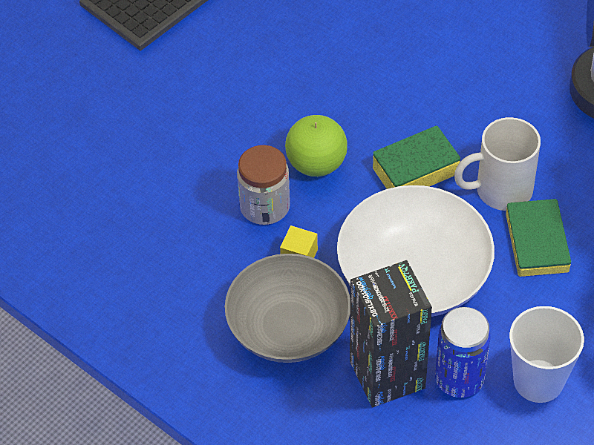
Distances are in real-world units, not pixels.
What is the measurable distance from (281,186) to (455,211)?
230 mm

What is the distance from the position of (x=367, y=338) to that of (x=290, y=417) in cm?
16.4

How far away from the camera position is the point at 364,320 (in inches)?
76.93

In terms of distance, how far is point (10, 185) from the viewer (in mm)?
2278

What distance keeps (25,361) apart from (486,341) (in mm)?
1381

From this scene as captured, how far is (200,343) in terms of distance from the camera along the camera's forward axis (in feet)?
6.972

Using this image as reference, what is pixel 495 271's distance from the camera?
2179mm

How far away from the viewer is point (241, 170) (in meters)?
2.164

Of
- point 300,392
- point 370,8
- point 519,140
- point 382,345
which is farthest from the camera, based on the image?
point 370,8

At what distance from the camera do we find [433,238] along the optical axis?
2205mm

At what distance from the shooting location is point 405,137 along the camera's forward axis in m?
2.312

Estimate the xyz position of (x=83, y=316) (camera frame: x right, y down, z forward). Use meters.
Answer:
(-0.272, 0.120, 2.153)

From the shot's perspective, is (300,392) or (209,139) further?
(209,139)

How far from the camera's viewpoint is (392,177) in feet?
7.305

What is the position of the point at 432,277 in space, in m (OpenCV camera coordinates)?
(0.174, 0.070, 2.172)

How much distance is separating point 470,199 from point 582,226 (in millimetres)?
152

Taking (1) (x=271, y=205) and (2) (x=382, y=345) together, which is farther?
(1) (x=271, y=205)
